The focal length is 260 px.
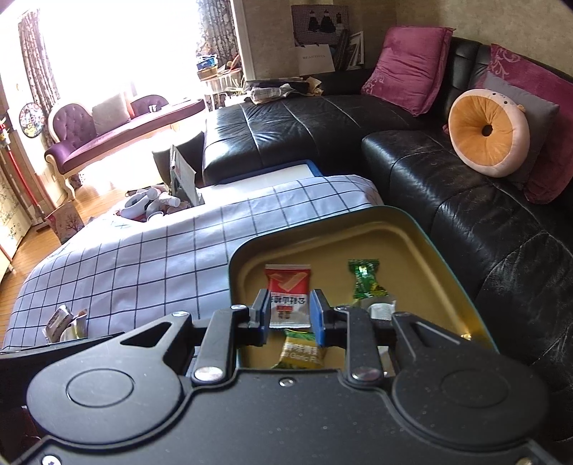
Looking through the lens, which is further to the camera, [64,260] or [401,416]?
[64,260]

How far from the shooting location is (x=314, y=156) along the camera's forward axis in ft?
3.629

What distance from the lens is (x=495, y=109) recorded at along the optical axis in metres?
0.634

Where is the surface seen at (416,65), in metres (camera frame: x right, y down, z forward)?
(0.728, -0.956, 1.191)

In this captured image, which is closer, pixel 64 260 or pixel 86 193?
pixel 64 260

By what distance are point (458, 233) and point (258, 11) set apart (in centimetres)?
185.0

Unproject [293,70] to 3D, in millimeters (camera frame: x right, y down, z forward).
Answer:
(31, -1216, 1761)

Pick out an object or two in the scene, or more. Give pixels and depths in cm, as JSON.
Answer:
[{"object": "red-and-white packet", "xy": [288, 286], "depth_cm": 25.8}, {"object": "black sofa", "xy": [447, 178], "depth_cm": 76.4}, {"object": "yellow-green packet", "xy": [302, 351], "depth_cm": 19.7}, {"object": "teal tin", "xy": [412, 229], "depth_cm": 26.8}, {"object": "green wrapped sweet", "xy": [365, 279], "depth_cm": 24.3}]

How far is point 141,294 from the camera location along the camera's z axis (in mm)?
280

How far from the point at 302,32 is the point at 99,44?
2023 mm

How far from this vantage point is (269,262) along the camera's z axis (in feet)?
0.959

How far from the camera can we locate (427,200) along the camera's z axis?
76.6 cm

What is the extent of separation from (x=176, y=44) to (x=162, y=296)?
8.905ft

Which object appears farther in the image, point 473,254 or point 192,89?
point 192,89

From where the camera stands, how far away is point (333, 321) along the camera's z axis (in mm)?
94

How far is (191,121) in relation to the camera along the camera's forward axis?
2114mm

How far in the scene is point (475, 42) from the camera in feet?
2.951

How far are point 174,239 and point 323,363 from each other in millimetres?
247
